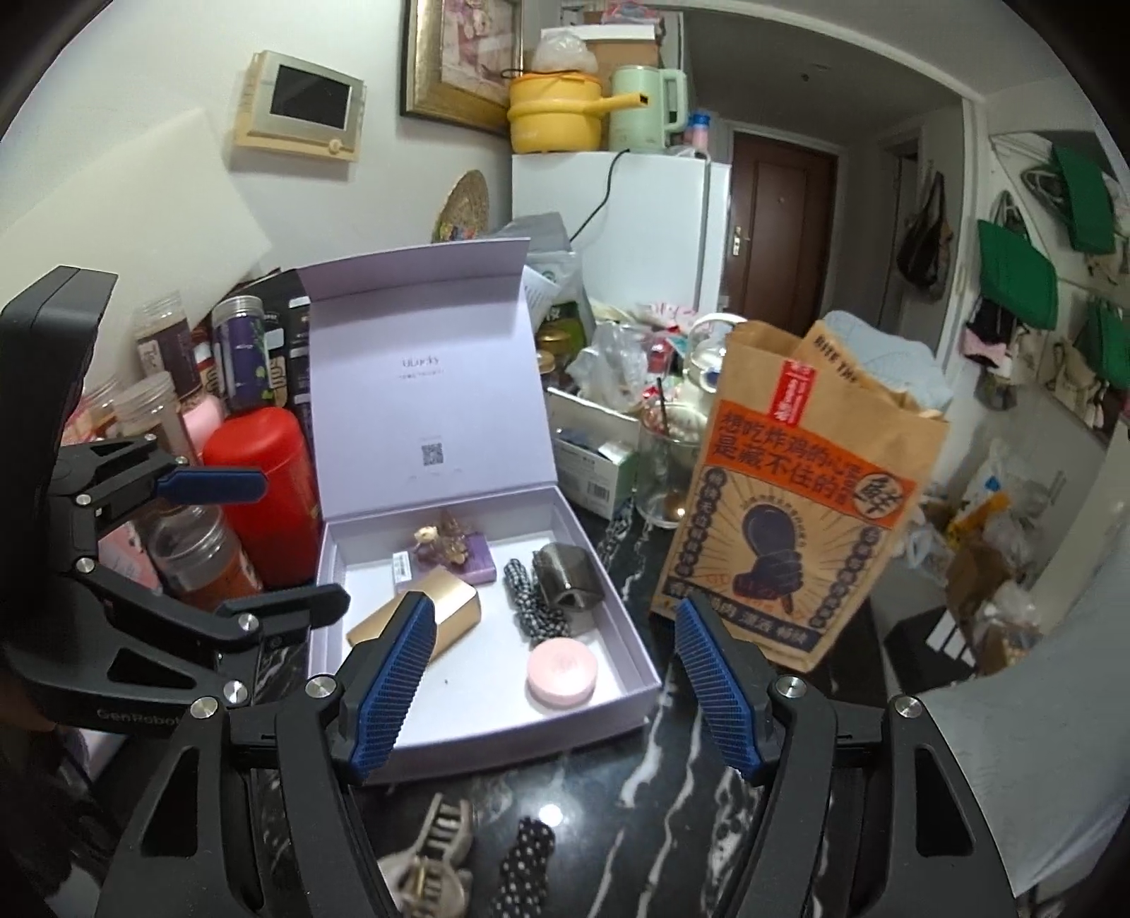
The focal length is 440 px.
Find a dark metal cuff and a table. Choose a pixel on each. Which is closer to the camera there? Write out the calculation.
Dark metal cuff: at (568, 576), depth ≈ 31.0 cm
Table: at (635, 812), depth ≈ 21.7 cm
Compare the depths: 21.7 < 31.0
Closer: table
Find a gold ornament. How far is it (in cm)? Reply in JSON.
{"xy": [459, 555], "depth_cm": 36.5}
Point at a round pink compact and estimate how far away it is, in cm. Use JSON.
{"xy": [561, 671], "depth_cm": 28.5}
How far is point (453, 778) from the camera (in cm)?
23.5
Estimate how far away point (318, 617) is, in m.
0.136
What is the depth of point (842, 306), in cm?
270.4
